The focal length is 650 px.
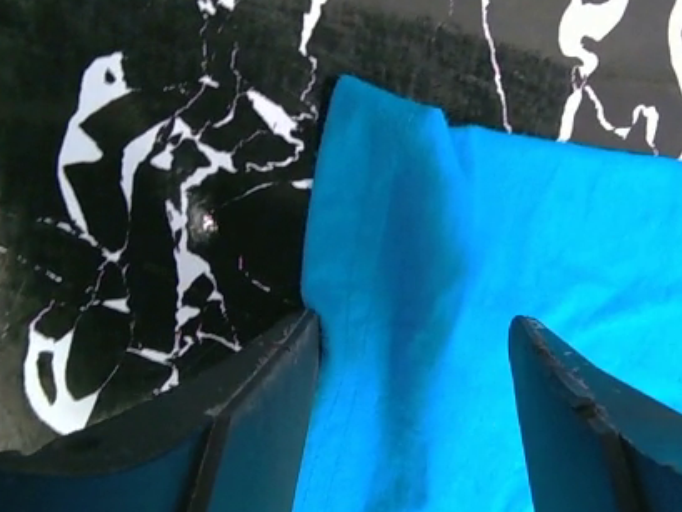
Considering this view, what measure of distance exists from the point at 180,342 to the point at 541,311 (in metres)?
0.097

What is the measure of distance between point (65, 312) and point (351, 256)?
0.060m

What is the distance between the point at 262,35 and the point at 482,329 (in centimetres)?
9.2

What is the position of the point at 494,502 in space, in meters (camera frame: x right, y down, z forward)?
(0.046, 0.073, 0.190)

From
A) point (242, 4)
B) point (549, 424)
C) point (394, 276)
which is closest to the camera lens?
point (549, 424)

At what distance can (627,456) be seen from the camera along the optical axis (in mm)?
67

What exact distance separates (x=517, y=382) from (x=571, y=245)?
0.057 meters

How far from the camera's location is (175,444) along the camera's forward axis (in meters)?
0.072

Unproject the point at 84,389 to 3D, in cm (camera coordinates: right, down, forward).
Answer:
(-5.2, 2.7, 14.0)

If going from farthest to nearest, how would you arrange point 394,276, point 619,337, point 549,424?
point 619,337 → point 394,276 → point 549,424

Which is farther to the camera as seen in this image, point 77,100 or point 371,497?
point 371,497

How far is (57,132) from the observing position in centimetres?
12.4

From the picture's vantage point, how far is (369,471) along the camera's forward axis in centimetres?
17.0

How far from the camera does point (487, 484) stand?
0.613ft

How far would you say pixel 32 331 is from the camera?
0.133 m

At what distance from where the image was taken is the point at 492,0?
15.0 cm

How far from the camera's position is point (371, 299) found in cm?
15.6

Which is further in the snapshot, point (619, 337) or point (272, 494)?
point (619, 337)

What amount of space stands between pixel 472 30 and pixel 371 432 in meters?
0.102

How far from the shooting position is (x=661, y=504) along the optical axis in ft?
0.189

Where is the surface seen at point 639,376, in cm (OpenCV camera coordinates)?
(9.8, 4.0, 20.5)
